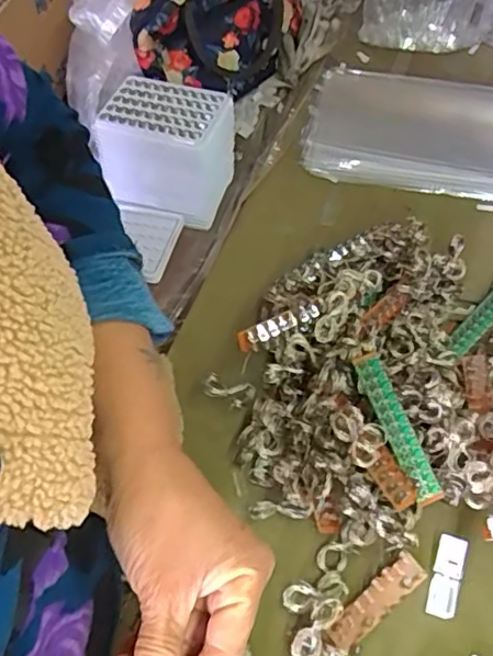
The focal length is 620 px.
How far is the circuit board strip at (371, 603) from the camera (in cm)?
44.7
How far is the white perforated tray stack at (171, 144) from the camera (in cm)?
70.2
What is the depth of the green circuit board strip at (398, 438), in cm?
50.0
